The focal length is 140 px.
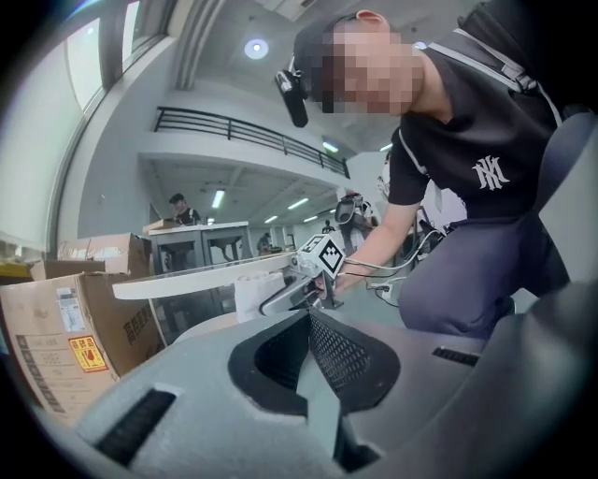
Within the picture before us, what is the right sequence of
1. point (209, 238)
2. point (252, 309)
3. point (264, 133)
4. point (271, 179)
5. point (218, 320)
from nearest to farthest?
point (252, 309) < point (218, 320) < point (209, 238) < point (264, 133) < point (271, 179)

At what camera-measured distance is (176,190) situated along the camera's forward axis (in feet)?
10.635

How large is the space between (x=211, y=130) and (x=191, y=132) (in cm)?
47.9

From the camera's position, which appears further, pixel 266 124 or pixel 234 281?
pixel 266 124

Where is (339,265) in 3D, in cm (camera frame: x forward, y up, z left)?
(27.8, -5.6, -7.6)

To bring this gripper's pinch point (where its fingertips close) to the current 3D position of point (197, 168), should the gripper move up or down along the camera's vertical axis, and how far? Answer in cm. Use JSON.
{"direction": "up", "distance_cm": 176.5}

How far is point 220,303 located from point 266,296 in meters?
1.174

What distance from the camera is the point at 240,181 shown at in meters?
3.930

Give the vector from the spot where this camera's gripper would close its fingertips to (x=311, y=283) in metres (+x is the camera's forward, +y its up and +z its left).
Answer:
(0.146, -0.031, -0.010)

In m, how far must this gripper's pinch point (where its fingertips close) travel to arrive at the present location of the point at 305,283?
0.137

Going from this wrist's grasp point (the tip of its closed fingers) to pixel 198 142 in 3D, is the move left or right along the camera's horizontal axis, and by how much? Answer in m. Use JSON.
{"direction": "left", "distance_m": 2.016}

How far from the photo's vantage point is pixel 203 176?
3135mm

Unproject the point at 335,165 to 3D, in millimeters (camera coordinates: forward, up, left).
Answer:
(5627, 3180, -1468)

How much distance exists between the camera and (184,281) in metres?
0.170

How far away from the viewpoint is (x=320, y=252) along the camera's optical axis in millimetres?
263

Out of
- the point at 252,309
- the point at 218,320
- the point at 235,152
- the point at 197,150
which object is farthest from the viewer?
the point at 235,152

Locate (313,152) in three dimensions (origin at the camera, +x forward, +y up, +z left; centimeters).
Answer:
(468.6, 312.8, -41.4)

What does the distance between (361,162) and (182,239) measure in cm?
653.6

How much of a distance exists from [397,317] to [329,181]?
4.775 metres

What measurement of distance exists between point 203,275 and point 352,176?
670.9 centimetres

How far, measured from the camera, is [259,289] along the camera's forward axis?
0.208m

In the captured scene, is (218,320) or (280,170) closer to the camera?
(218,320)

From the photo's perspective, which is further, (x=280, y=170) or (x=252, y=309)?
(x=280, y=170)

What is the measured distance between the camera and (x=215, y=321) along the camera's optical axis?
55.4cm

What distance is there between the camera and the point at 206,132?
2.324 meters

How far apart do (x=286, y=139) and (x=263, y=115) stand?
1061 millimetres

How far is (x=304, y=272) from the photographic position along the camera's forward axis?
0.274 m
